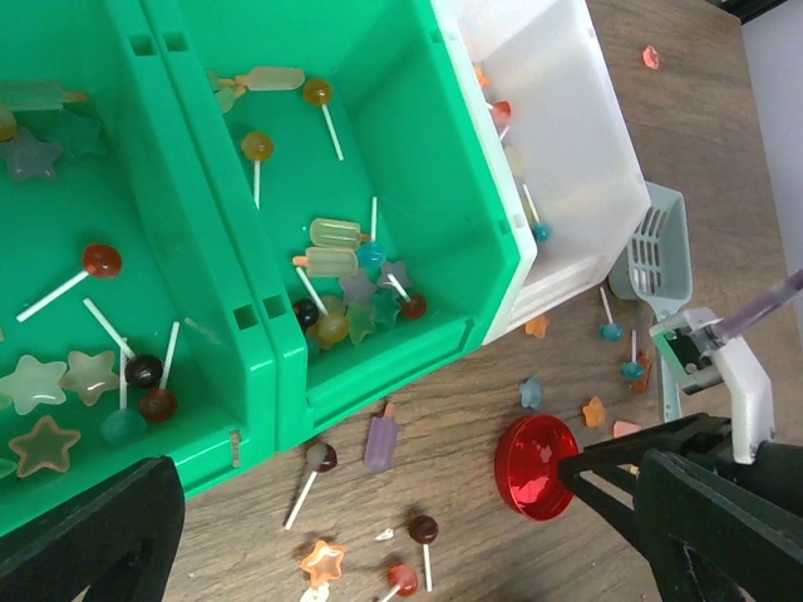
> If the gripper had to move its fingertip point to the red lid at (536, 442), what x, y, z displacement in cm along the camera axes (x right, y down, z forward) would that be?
(8.3, 5.3, 22.0)
